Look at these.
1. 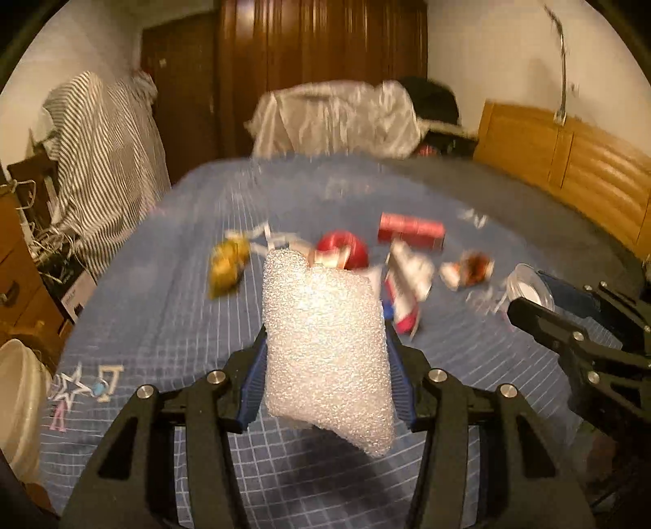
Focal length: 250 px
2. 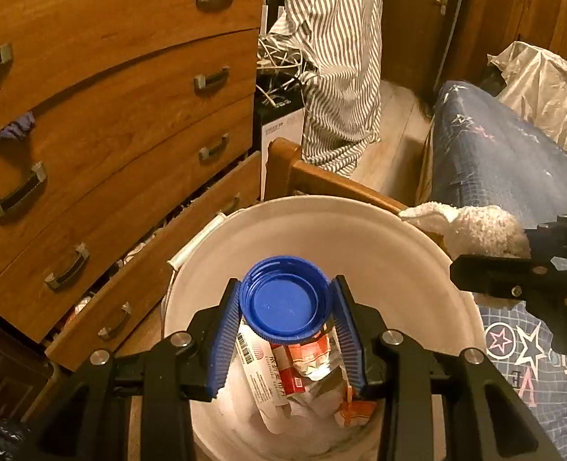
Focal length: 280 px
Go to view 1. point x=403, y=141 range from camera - 1.45m
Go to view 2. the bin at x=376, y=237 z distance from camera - 0.26m
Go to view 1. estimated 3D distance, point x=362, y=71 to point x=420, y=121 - 0.81m
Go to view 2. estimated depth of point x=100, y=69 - 0.28m
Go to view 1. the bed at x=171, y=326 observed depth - 0.26m
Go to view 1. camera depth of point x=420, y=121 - 1.38m
